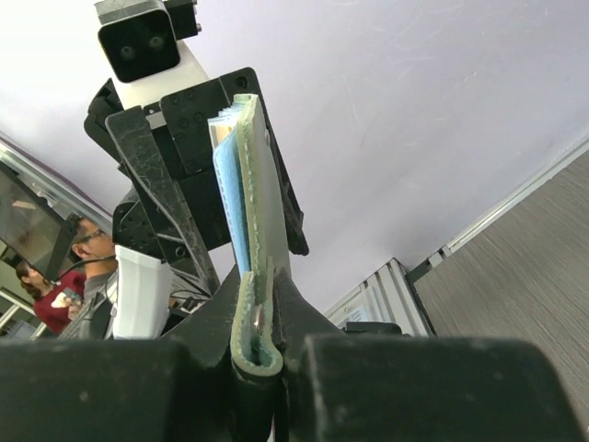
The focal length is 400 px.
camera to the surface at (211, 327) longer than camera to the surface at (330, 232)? Nope.
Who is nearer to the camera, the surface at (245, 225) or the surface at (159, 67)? The surface at (245, 225).
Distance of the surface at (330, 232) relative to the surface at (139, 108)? 56.7 cm.
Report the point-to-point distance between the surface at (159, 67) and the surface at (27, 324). 436.1 cm.
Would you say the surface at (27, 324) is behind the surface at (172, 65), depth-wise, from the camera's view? Yep.
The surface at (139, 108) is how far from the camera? 22.2 cm.
